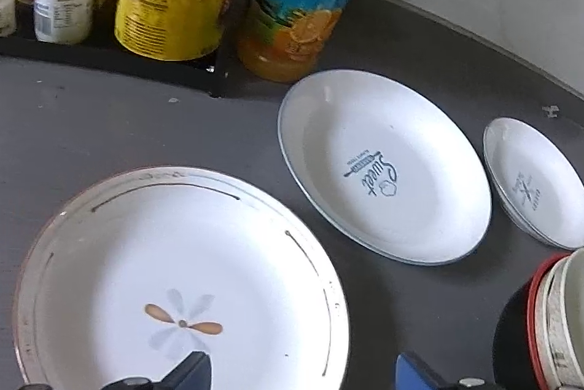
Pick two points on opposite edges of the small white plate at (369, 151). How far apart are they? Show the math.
Actual size ≈ 20.3 cm
Edge pixels: (294, 86), (476, 245)
Size in pixels = √((476 − 294)² + (245 − 86)²) = 242 px
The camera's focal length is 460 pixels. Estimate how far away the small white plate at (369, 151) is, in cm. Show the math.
Depth = focal length × actual size / size in pixels = 460 × 20.3 / 242 = 38.6 cm
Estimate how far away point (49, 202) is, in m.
0.28
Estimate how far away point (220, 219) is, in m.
0.30
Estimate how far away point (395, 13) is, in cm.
50.8
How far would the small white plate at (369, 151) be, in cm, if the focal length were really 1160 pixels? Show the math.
Depth = focal length × actual size / size in pixels = 1160 × 20.3 / 242 = 97.3 cm
